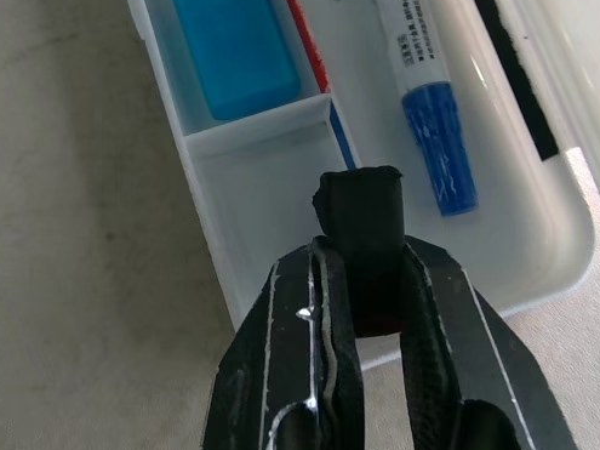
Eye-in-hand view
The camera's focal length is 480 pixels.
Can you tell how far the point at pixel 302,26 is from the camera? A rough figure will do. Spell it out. One hundred twenty-six millimetres
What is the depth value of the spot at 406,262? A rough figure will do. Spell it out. Eighty-six millimetres
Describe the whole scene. A black two-fingered gripper holds a small black piece over a white plastic container with compartments. A blue block sits in one compartment, and a marker with a blue cap lies in another. The container rests on a pale, greyish surface.
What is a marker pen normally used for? It is used for writing or drawing on a surface.
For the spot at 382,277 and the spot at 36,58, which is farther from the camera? The spot at 36,58
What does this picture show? It shows a black gripper holding a dark piece above a white compartmented container with a blue block and a blue-capped marker inside.
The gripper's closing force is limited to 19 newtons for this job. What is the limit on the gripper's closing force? The closing force is limited to 19 newtons.
